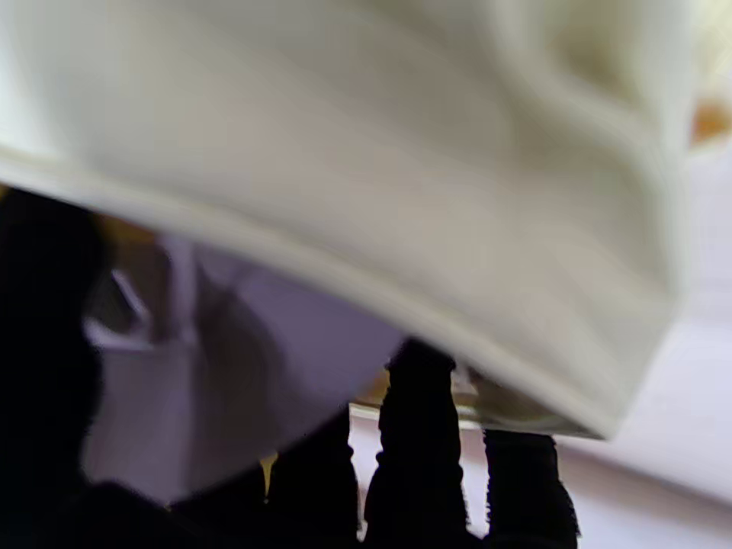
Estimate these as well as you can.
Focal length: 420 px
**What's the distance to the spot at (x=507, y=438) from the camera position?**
Approx. 0.125 meters

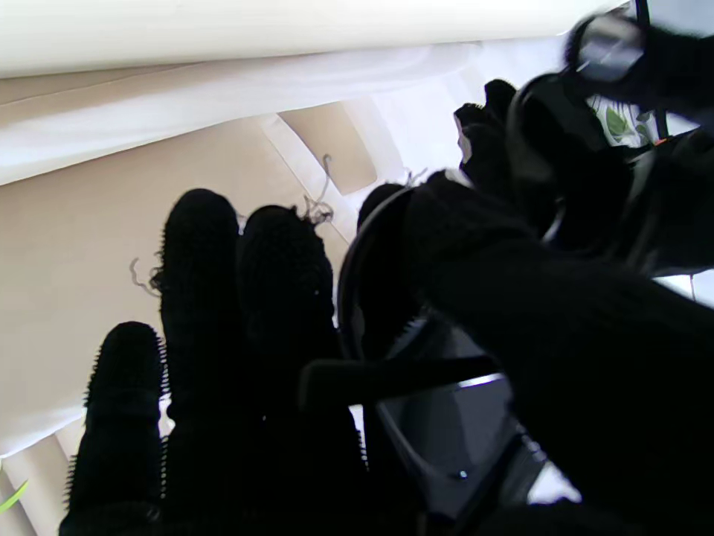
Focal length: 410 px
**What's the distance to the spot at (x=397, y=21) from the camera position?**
Approx. 0.502 meters

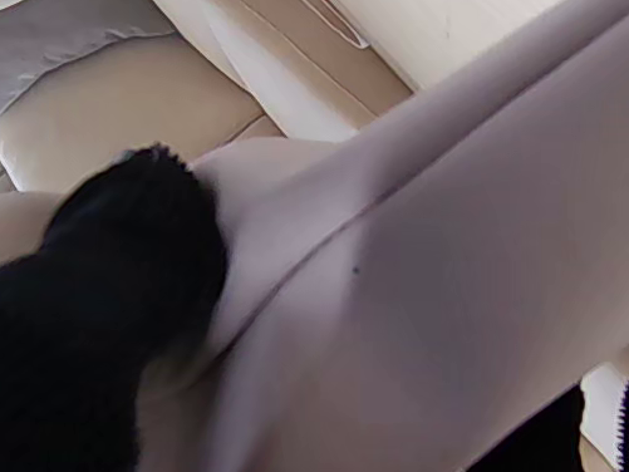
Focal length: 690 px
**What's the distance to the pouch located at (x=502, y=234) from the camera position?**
Approx. 0.089 meters

